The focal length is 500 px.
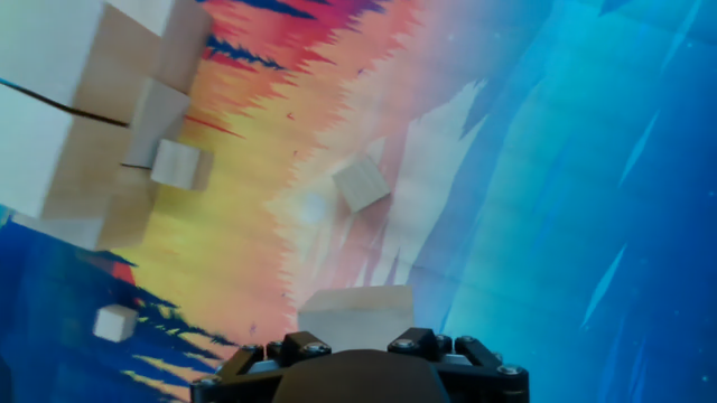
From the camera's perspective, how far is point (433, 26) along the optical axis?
0.367 m

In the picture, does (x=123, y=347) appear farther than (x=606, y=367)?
Yes

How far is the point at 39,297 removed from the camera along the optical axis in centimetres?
39.9

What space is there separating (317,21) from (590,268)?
267 mm

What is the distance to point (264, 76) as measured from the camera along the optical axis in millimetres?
378

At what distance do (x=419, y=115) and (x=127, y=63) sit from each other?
0.638ft

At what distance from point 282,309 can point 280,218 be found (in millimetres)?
69

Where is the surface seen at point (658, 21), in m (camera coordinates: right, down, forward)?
(0.207, -0.131, 0.354)

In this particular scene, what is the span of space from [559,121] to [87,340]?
39.3cm

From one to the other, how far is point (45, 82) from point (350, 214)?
0.205 metres

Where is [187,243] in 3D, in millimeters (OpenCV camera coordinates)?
(-134, 27, 387)

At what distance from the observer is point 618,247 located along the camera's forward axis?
362mm

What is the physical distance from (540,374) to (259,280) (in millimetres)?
218

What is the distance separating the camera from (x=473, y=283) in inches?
14.61

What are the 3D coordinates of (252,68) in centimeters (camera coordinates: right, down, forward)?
(-8.2, -10.5, 37.9)

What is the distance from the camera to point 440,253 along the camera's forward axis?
1.221ft

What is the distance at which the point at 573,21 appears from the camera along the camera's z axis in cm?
35.9

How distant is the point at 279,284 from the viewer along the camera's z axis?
383 millimetres

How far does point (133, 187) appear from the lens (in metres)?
0.350
